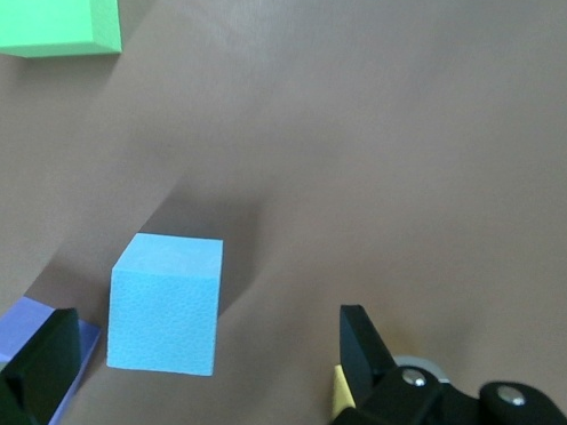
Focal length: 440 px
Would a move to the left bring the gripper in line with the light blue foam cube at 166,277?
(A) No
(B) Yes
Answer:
(B) Yes
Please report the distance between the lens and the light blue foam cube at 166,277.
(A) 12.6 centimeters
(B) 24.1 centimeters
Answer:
(B) 24.1 centimeters
